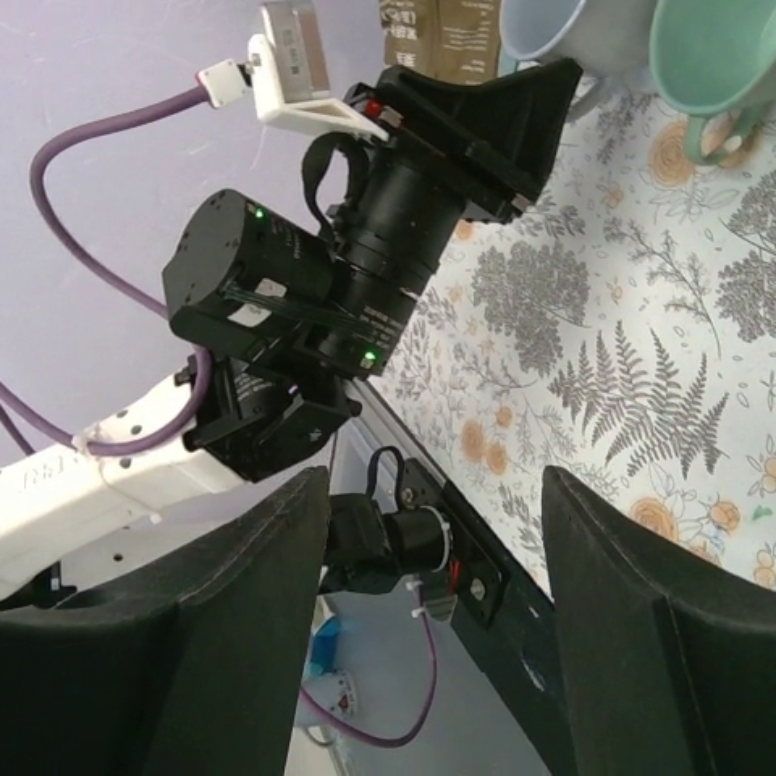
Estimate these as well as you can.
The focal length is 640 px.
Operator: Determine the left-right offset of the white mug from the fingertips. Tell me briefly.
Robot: Best guess: 8.7 cm right.
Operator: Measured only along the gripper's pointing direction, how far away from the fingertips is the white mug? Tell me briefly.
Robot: Roughly 28.3 cm ahead of the tips.
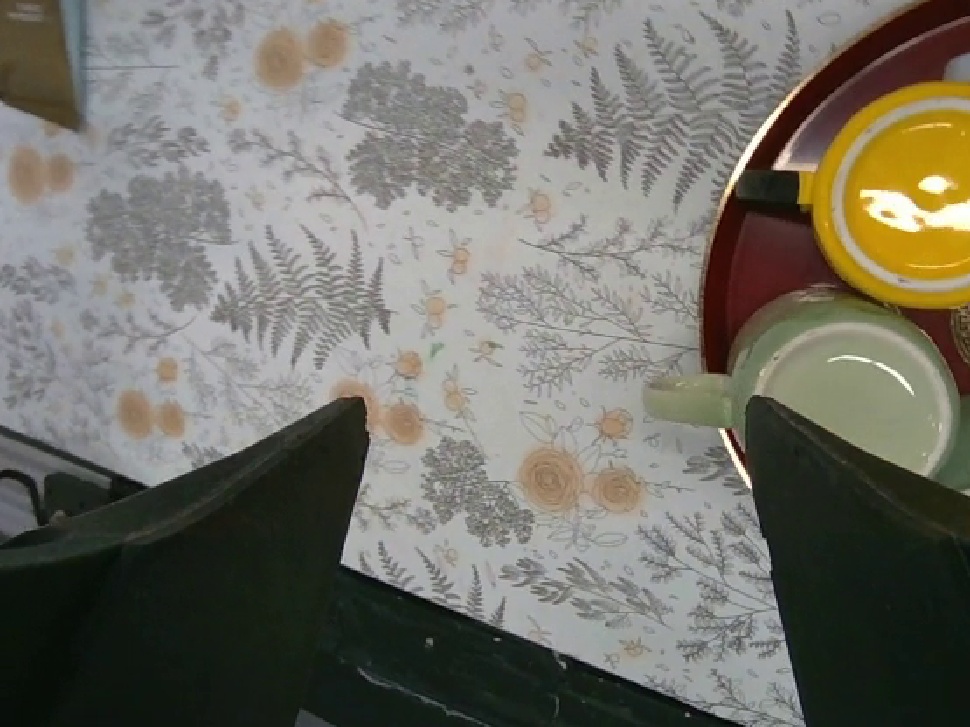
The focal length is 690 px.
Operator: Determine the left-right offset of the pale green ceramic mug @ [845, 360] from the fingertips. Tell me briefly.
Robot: Best guess: 10.7 cm right.
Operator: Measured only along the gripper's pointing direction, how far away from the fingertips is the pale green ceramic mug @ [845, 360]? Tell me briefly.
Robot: Roughly 7.2 cm ahead of the tips.
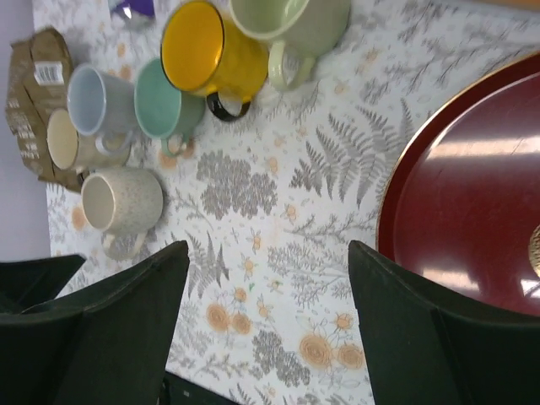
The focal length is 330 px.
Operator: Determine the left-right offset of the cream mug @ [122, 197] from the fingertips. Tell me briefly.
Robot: Best guess: 19.0 cm left.
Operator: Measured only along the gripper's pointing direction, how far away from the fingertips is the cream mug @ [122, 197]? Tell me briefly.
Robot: Roughly 20.0 cm ahead of the tips.
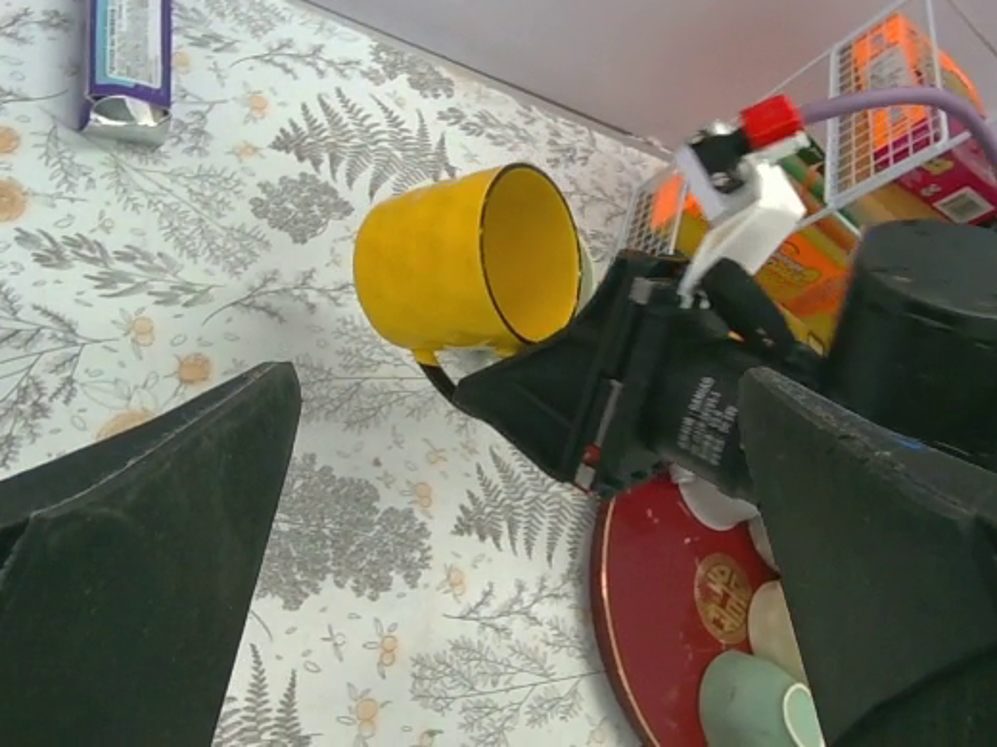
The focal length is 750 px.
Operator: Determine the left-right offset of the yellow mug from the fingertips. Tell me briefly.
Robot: Best guess: 2.3 cm left.
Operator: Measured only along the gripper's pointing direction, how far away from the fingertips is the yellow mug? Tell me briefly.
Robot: Roughly 13.6 cm ahead of the tips.
